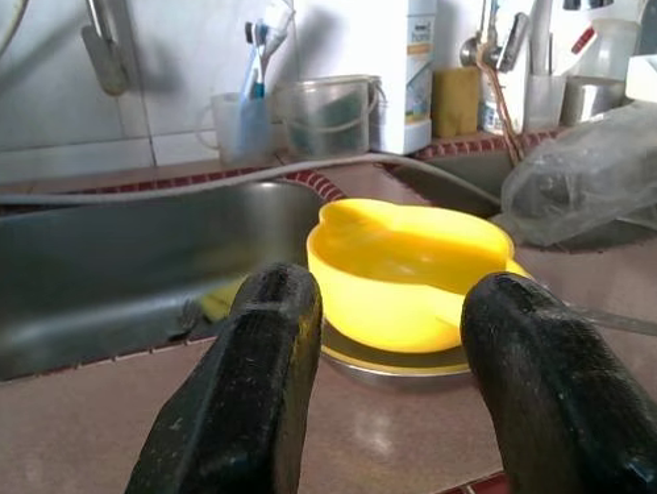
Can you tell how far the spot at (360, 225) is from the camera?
Roughly 33.8 centimetres.
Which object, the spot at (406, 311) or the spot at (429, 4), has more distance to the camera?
The spot at (429, 4) is the farther one.
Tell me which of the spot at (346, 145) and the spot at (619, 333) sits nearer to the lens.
The spot at (619, 333), I think.
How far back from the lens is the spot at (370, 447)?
Roughly 23.4 centimetres.
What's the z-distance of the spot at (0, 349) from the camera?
Roughly 55.3 centimetres.
